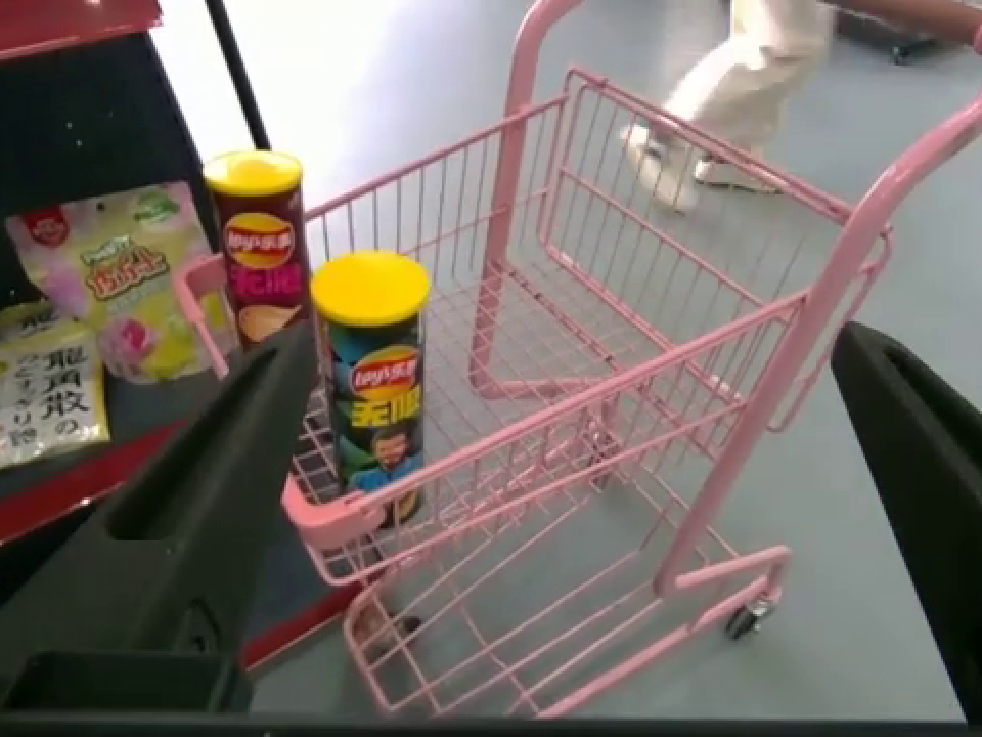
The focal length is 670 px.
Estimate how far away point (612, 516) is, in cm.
119.2
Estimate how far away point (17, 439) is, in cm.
68.6
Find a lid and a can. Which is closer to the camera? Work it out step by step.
Lid: at (369, 285), depth ≈ 37.9 cm
Can: at (250, 177), depth ≈ 48.2 cm
Depths: 37.9 < 48.2
Answer: lid
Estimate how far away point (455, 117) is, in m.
2.162
